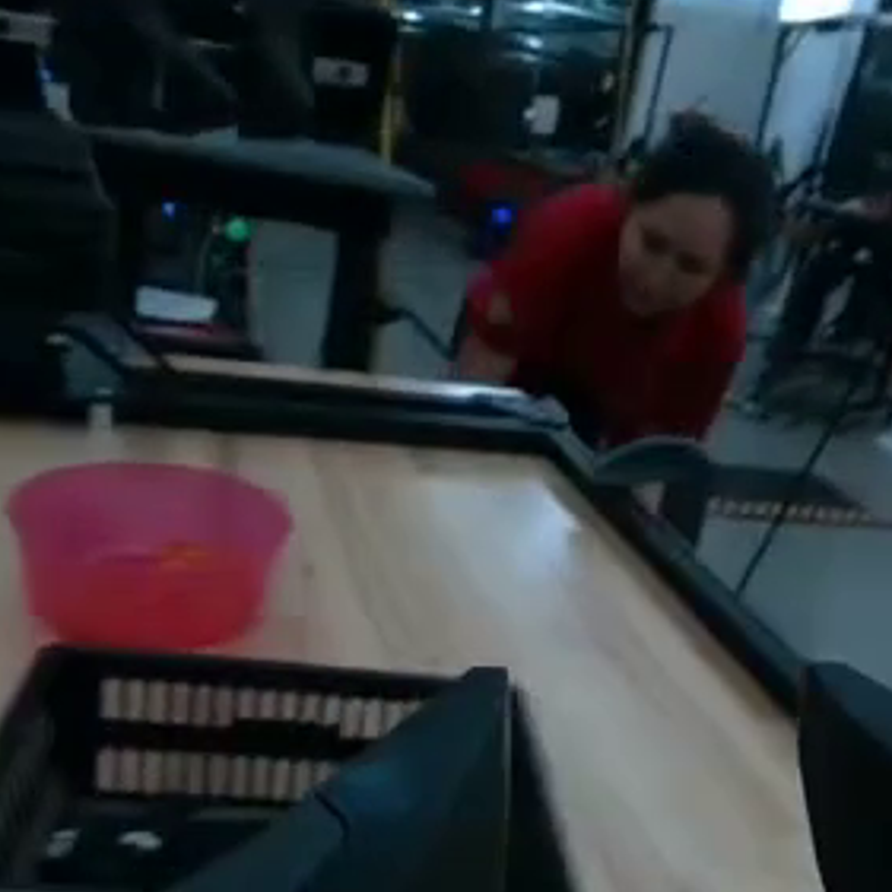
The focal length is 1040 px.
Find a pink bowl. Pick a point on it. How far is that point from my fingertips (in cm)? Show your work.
Where the fingertips would meet: pixel (654, 705), depth ≈ 10.9 cm
Pink bowl: pixel (157, 528), depth ≈ 48.4 cm
Ahead = object depth - fingertip depth = 48.4 - 10.9 = 37.5 cm
Right of the fingertips ≈ -19.7 cm
Down from the fingertips ≈ -1.9 cm
Total distance = √(ahead² + right² + down²) = √(37.5² + (-19.7)² + (-1.9)²) = 42.4 cm
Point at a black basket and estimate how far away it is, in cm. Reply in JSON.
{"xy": [144, 738], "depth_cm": 33.4}
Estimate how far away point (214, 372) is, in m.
0.73
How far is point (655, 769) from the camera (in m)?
0.42
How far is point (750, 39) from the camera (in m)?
4.55
